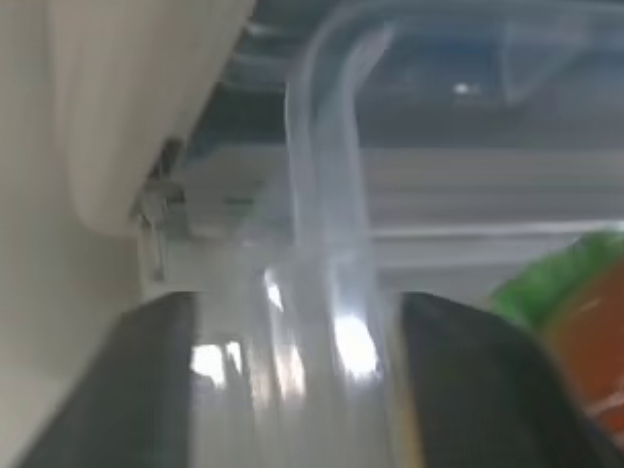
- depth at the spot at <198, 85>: 101 millimeters.
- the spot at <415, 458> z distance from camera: 87 millimeters.
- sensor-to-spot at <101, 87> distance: 111 millimeters.
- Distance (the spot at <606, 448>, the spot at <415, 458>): 24 millimeters.
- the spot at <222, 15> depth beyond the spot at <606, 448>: 20 millimeters.
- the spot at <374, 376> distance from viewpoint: 99 millimeters.
